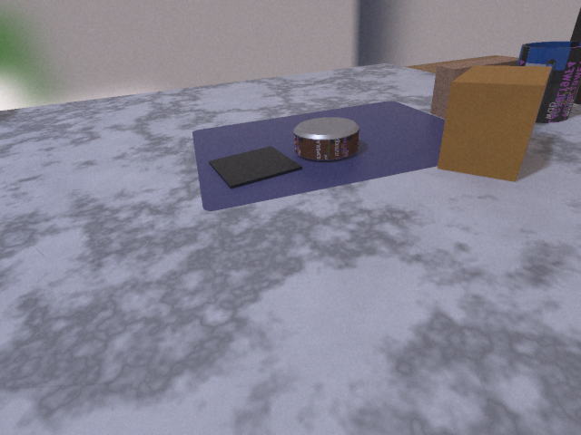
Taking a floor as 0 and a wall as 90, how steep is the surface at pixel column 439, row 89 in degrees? 90
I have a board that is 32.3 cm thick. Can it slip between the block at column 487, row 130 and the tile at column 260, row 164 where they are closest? no
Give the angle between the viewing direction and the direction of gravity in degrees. 59
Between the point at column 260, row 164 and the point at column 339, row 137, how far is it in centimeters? 10.2
